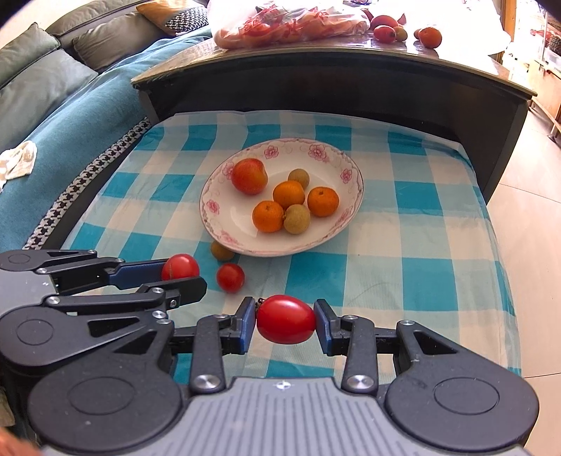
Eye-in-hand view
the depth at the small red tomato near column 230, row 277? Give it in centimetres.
About 24.0 centimetres.

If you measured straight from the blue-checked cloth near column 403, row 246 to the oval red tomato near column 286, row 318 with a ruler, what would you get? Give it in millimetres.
About 177 millimetres.

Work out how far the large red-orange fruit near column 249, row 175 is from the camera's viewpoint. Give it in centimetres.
About 28.9 centimetres.

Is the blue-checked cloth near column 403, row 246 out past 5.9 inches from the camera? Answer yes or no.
Yes.

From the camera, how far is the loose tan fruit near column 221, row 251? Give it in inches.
About 10.4 inches.

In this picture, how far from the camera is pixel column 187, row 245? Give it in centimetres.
About 29.4 centimetres.

